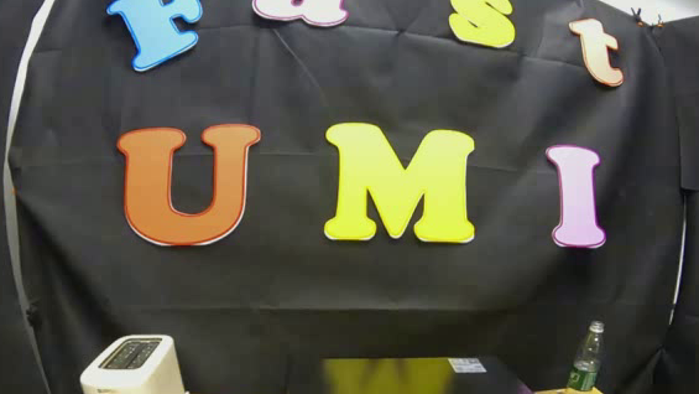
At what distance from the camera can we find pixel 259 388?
73.1 centimetres

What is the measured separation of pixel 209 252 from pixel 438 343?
53.9 cm

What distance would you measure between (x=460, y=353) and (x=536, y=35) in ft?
3.208

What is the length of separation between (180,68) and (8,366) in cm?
81.7

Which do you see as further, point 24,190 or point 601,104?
point 601,104

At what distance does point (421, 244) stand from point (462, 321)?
21.3cm

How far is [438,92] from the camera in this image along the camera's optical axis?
895 mm

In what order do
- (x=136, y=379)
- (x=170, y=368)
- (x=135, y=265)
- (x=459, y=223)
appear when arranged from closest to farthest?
(x=136, y=379), (x=170, y=368), (x=135, y=265), (x=459, y=223)

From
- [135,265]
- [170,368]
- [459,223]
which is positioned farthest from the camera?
[459,223]

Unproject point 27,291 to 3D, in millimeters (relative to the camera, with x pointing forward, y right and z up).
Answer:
(628, -697, -170)

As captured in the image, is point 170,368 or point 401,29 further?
point 401,29

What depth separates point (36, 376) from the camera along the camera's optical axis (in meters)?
0.595

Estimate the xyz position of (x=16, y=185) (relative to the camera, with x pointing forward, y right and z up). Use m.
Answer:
(0.632, -0.697, 0.096)

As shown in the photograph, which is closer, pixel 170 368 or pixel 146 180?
pixel 170 368

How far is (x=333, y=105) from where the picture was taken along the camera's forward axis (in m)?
0.855

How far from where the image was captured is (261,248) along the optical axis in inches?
30.94

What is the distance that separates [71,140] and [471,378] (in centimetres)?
90.6

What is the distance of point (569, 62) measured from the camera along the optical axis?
93.3 centimetres

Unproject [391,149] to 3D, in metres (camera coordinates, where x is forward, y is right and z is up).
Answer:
(0.860, 0.090, 0.121)

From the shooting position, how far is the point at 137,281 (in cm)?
72.3

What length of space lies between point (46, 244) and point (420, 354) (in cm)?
87.1

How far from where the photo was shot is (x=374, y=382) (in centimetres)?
43.4

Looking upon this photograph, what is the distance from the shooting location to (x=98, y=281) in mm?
691
